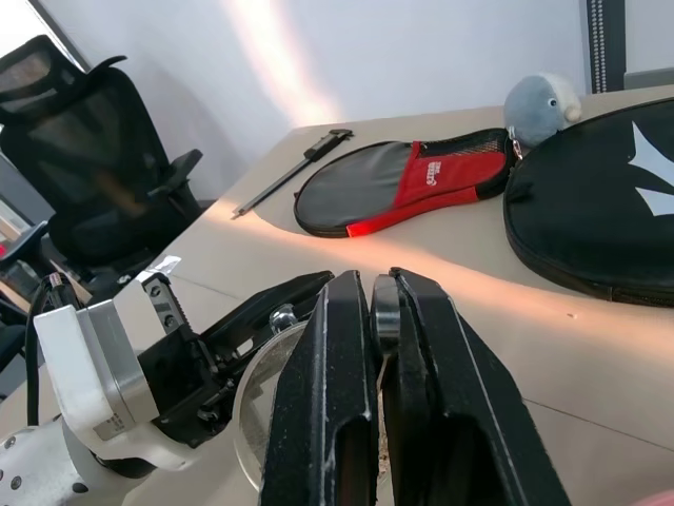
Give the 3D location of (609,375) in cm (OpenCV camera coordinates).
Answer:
(17.2, 7.7, 25.5)

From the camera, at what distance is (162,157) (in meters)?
1.185

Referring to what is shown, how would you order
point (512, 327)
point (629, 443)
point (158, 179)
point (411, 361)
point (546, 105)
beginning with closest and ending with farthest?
point (411, 361)
point (629, 443)
point (512, 327)
point (546, 105)
point (158, 179)

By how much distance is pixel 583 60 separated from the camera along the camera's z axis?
2.138 ft

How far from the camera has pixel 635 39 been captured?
577 mm

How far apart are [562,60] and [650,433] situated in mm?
633

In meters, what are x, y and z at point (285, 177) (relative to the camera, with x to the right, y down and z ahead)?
(-0.076, -0.123, 0.686)

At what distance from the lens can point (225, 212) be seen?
0.706m

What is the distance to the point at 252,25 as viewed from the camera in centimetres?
93.6

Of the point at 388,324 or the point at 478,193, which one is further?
the point at 478,193

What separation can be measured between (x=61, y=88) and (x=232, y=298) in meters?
0.989

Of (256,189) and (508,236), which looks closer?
(508,236)

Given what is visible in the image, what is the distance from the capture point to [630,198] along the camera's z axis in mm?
311

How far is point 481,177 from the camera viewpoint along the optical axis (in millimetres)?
420

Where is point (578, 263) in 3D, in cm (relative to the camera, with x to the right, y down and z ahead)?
(17.8, 0.8, 29.8)

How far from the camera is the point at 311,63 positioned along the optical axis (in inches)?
36.67

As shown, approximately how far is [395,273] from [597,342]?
0.250 metres

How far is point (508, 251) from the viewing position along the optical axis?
1.190ft

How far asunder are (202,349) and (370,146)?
444mm

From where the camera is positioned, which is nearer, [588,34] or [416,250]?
[416,250]

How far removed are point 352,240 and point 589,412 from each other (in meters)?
0.286

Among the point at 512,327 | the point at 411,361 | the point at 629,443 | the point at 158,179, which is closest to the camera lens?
the point at 411,361

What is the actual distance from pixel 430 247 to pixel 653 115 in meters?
0.228
